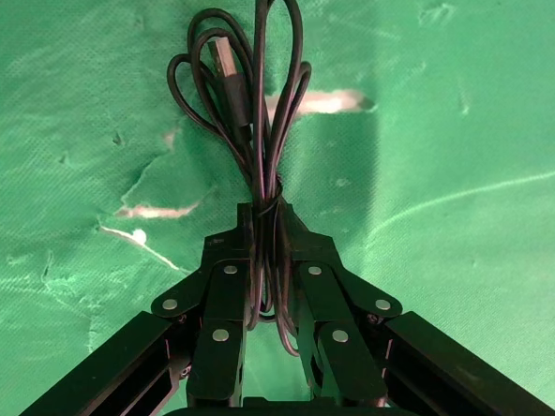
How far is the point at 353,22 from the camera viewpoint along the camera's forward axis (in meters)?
0.15

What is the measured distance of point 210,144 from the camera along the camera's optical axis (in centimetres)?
15.6

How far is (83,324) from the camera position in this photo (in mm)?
166

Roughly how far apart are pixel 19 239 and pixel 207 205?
0.07 m

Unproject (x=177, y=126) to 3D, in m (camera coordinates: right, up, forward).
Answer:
(-0.037, 0.030, 0.150)

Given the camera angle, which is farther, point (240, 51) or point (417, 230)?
point (417, 230)

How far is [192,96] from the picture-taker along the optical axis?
0.491 ft

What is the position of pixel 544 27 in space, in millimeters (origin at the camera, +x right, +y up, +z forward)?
(104, 71, 170)

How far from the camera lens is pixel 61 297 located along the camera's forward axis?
15.9 centimetres

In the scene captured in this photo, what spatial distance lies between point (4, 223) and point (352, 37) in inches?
5.85

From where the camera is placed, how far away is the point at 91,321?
166mm

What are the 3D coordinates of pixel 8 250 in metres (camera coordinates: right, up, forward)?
(-0.104, -0.016, 0.149)

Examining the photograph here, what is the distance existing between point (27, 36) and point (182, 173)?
70 millimetres

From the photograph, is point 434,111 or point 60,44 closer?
point 60,44

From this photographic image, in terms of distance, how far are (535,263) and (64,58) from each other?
22.9 cm

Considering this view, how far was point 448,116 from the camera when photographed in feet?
0.57

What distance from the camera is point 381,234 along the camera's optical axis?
0.617 ft

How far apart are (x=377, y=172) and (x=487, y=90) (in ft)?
0.18

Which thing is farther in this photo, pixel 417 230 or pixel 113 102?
pixel 417 230

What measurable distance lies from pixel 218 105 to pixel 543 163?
0.14 metres

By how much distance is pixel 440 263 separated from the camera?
0.20 meters
